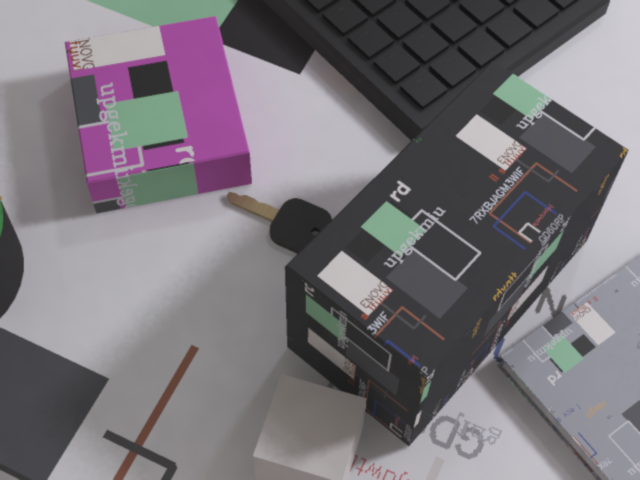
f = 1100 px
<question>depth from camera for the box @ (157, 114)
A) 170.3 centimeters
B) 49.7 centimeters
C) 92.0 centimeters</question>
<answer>B</answer>
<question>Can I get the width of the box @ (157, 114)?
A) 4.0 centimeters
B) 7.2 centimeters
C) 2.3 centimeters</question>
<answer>B</answer>
